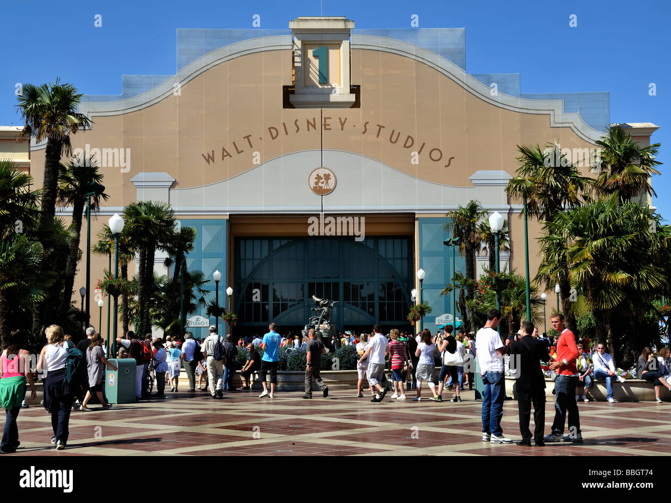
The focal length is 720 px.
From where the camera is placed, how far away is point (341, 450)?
29.3ft

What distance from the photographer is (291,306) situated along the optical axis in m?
49.5

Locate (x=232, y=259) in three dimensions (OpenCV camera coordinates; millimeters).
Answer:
(-7025, 577, 49039)

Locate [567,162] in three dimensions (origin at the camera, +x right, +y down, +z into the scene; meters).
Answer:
(8.48, -3.24, 26.27)

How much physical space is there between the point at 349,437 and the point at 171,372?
13.7 metres

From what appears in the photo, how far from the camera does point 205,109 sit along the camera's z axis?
45.9 metres

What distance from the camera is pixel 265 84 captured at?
46.0 m

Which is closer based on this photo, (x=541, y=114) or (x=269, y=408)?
(x=269, y=408)

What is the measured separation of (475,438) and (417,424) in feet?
6.56

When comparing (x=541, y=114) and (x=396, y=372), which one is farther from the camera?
(x=541, y=114)

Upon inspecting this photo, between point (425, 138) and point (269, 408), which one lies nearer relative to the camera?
point (269, 408)

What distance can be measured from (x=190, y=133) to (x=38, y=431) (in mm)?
36061

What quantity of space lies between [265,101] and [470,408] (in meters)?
34.1

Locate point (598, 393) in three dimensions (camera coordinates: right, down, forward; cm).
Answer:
(634, 342, 1729)

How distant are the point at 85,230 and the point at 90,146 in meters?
5.30

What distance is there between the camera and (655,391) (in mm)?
17226

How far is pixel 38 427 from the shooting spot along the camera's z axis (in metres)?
12.1

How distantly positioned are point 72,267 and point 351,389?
13.1 metres

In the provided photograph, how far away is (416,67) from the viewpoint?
4606 centimetres

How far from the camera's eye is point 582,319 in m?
33.1

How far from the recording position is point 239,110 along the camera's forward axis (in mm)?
45788
